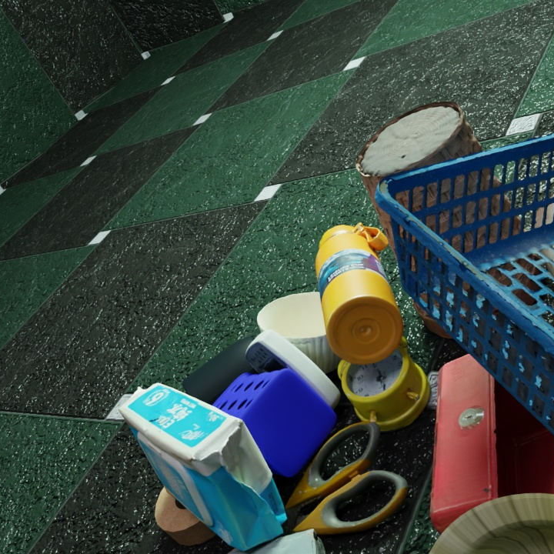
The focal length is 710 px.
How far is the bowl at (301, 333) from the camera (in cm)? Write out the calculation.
Edge pixels: (301, 293), (326, 373)
True span across the line of sight: about 9.8 cm
Span in pixels = sqrt((326 - 301)^2 + (373 - 293)^2) = 84 px
Depth = focal length * true span / span in pixels = 710 * 9.8 / 84 = 82.8 cm
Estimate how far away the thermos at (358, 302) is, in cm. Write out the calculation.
Edge pixels: (345, 224), (370, 364)
True span across the line of sight: about 15.6 cm
Span in pixels = sqrt((370 - 345)^2 + (364 - 224)^2) = 142 px
Depth = focal length * true span / span in pixels = 710 * 15.6 / 142 = 78.0 cm
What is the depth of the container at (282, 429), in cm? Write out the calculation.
Edge pixels: (236, 377), (313, 455)
True span across the line of sight: about 11.0 cm
Span in pixels = sqrt((313 - 236)^2 + (455 - 377)^2) = 110 px
Depth = focal length * true span / span in pixels = 710 * 11.0 / 110 = 71.0 cm
